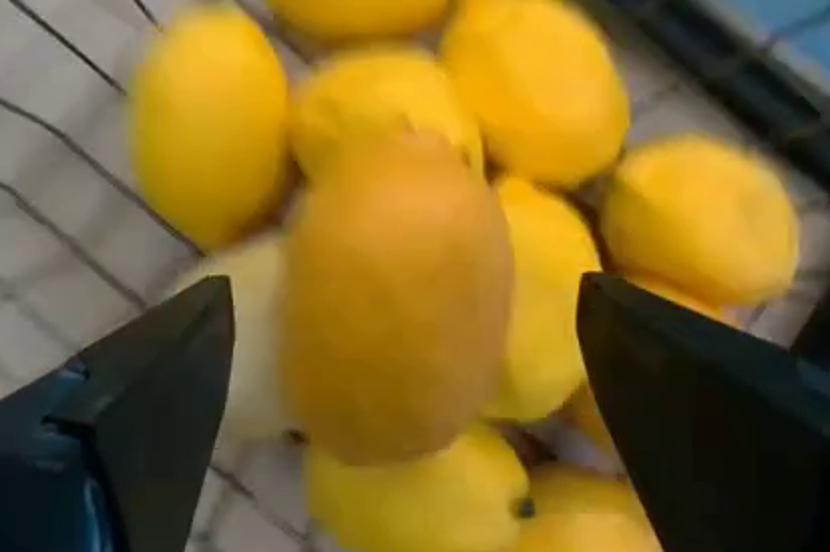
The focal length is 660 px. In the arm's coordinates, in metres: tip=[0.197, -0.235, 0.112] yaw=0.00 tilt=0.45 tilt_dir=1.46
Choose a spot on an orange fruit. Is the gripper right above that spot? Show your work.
Orange fruit: at (394, 292)
Where the gripper would land: (390, 305)
Gap right in the image ≈ 0.001 m
Gap up in the image ≈ 0.002 m
Image right, in the arm's axes = (cos(yaw), sin(yaw)) = (cos(0.00), sin(0.00)) = (1.000, 0.000)
Image up, in the arm's axes = (-sin(yaw), cos(yaw)) = (0.000, 1.000)
Move = gap right * image right + gap up * image up = 0.001 * (1.000, 0.000) + 0.002 * (0.000, 1.000) = (0.001, 0.002) m
Goal = tip + move = (0.197, -0.235) + (0.001, 0.002) = (0.198, -0.233) m
Distance to move = sqrt(0.001^2 + 0.002^2) = 0.002 m
Lined up (within 0.02 m)? 0.002 < 0.02, so yes
